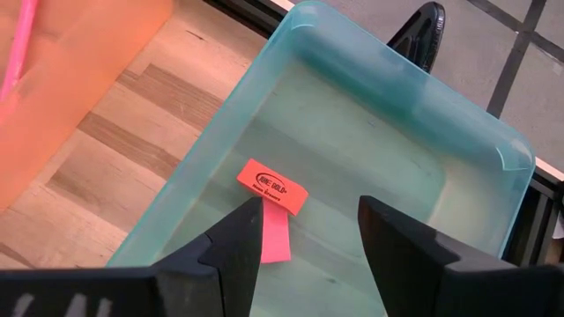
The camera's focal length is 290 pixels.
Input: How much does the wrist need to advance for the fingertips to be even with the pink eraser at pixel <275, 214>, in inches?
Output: Approximately 3.3 in.
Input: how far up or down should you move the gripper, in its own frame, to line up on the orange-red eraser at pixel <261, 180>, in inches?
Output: The gripper should go 1.2 in down.
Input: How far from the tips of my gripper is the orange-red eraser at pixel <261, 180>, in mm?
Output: The gap is 102 mm.
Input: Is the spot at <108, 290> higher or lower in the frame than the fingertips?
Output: In the frame, the spot at <108, 290> appears lower than the fingertips.
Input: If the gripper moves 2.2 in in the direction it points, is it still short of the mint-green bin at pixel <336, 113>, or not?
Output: yes
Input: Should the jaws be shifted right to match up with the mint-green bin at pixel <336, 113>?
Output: yes
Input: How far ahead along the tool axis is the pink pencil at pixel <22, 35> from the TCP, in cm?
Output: About 12.7 cm along the axis.
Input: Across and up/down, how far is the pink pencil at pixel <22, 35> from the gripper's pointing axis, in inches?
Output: It's 7.9 in left and 2.6 in up in the gripper's frame.
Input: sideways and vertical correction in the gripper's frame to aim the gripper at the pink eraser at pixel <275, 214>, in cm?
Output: In the gripper's own frame, pointing the fingers straight at the pink eraser at pixel <275, 214> calls for a shift of 1.9 cm left and 5.5 cm down.
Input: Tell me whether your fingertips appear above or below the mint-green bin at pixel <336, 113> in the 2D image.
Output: The fingertips appear below the mint-green bin at pixel <336, 113> in the 2D image.
